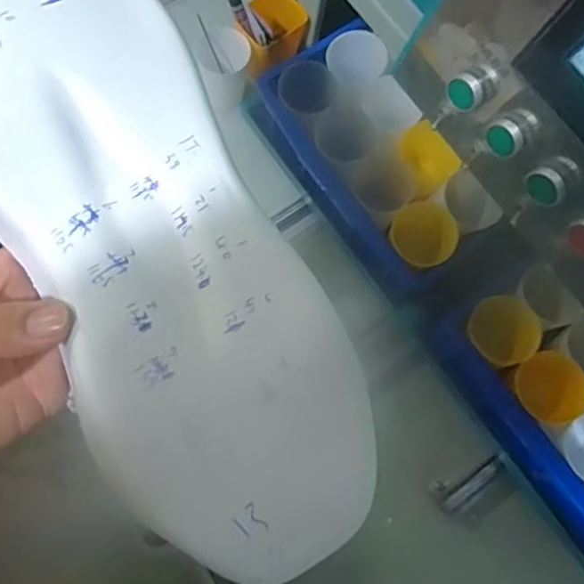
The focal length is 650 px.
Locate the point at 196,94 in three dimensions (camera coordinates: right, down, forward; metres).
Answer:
(-0.041, -0.084, 0.265)

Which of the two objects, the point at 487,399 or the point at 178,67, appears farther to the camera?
the point at 487,399

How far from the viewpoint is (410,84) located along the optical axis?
50.8 cm

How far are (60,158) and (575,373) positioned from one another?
1.630 ft

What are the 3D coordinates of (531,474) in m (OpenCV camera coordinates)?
(0.235, 0.176, 0.675)

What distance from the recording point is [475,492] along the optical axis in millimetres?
721

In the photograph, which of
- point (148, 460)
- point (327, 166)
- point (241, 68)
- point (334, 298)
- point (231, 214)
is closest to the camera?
point (148, 460)

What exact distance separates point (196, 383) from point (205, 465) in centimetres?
2.8

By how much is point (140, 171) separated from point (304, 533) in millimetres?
152

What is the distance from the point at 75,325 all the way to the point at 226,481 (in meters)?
0.08

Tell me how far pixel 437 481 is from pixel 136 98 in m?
0.59

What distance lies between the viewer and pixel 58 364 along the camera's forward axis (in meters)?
0.30

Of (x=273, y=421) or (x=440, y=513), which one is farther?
(x=440, y=513)

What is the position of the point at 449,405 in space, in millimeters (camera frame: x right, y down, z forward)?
(172, 122, 742)

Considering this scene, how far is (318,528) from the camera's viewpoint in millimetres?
247

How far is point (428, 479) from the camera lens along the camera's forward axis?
736 millimetres

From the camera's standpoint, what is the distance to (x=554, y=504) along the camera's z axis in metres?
0.67

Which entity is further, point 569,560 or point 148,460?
point 569,560

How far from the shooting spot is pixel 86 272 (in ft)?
0.80

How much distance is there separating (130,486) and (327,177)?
469 millimetres

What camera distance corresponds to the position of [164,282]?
246 millimetres

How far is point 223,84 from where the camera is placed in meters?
0.75

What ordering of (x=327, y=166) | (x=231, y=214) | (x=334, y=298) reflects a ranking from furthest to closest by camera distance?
(x=334, y=298) > (x=327, y=166) > (x=231, y=214)
